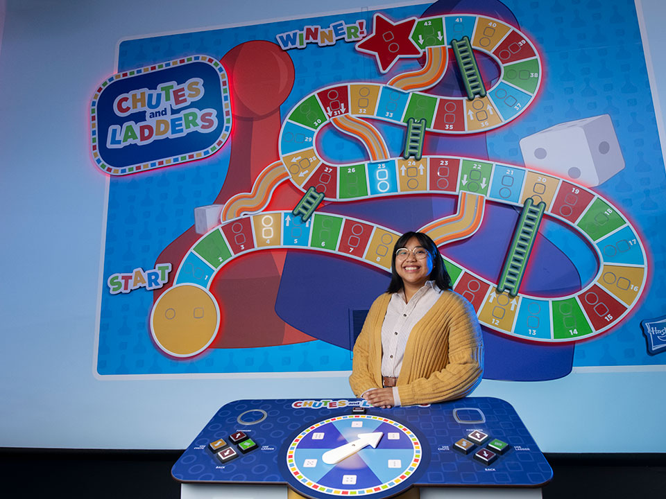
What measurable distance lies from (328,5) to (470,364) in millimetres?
2459

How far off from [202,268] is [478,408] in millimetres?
1901

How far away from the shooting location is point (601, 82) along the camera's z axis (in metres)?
2.48

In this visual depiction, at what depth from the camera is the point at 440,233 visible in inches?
97.4

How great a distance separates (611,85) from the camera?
2464mm

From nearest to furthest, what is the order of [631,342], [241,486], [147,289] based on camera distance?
[241,486] < [631,342] < [147,289]

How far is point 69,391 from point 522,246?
286 cm

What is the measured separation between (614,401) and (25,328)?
3.53 metres

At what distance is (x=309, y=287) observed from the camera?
2581 mm

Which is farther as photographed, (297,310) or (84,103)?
(84,103)

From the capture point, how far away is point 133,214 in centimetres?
286

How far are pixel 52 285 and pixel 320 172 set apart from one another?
1905 millimetres

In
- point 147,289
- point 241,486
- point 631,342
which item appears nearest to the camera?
point 241,486

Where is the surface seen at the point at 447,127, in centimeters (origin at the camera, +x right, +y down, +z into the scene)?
(68, -72, 257)

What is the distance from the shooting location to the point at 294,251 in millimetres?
2626

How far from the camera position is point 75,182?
299 cm

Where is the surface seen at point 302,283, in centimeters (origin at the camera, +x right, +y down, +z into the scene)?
(-18, 20, 259)

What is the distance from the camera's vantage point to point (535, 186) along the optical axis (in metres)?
2.43

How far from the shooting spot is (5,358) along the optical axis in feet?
9.43

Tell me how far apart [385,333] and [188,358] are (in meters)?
1.51

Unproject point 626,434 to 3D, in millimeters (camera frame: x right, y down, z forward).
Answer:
(1509, 955, 2223)

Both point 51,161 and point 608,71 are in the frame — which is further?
point 51,161

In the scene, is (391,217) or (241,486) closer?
(241,486)
